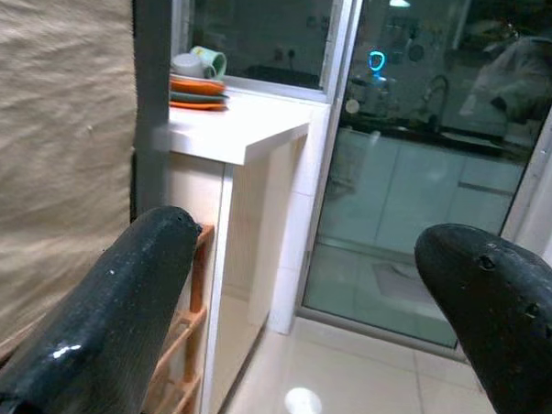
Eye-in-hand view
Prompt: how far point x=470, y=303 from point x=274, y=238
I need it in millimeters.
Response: From point x=470, y=303 to point x=274, y=238 it is 956 millimeters.

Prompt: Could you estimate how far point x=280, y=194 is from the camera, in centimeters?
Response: Point x=280, y=194 sits 97.4 centimeters from the camera.

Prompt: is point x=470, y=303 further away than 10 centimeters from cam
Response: no

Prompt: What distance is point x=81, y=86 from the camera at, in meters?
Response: In camera coordinates, point x=81, y=86 has a depth of 0.318 meters.

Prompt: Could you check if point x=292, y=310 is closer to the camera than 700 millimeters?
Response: no

